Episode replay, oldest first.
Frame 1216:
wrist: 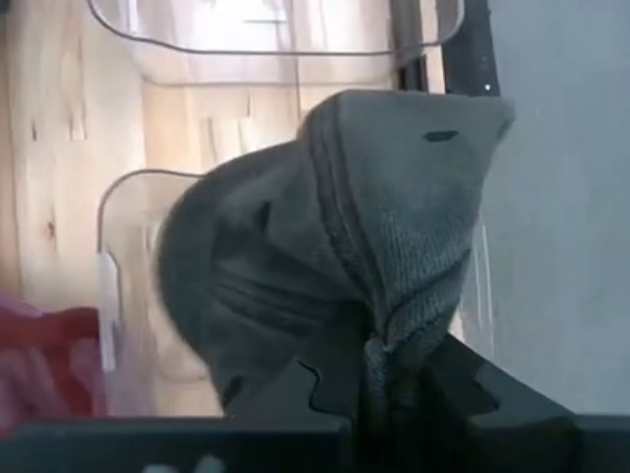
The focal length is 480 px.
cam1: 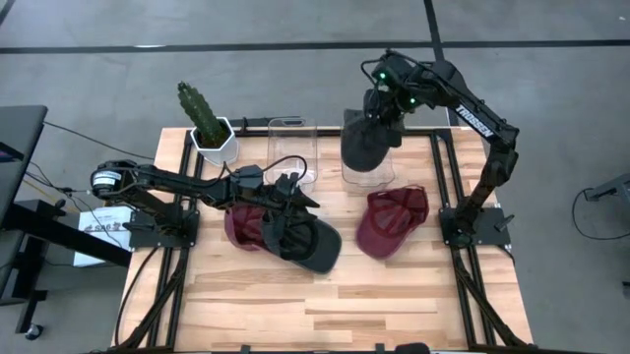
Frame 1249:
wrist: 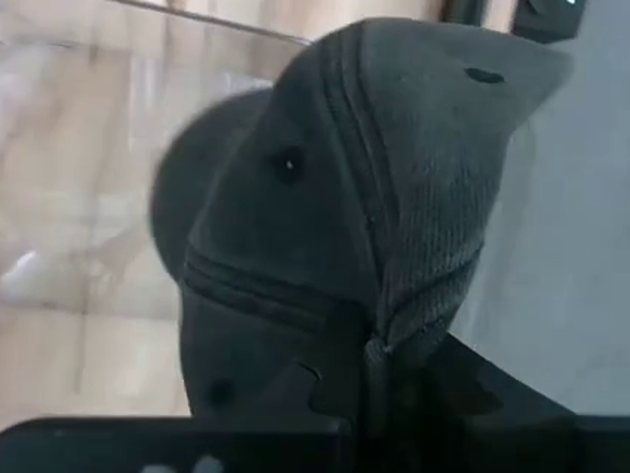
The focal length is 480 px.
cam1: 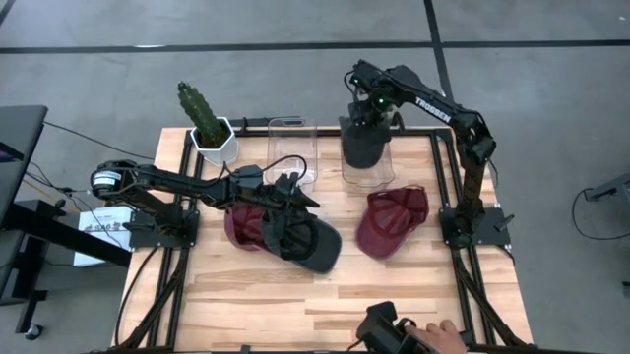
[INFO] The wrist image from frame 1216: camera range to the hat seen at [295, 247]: 0.11 m.
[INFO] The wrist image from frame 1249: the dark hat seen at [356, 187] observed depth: 0.10 m.
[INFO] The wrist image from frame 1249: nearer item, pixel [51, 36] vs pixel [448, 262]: Pixel [448, 262].
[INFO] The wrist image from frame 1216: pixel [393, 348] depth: 0.08 m.
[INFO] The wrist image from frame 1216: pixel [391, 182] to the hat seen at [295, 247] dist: 0.03 m.
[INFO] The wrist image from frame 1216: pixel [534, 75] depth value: 1.46 m.
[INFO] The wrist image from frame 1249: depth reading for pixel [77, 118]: 0.25 m.
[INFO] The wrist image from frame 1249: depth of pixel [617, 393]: 1.47 m.
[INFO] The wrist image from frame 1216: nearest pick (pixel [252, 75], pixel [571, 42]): Pixel [252, 75].
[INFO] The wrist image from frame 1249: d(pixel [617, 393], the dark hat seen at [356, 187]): 1.74 m.
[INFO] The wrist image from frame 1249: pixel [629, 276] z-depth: 1.38 m.
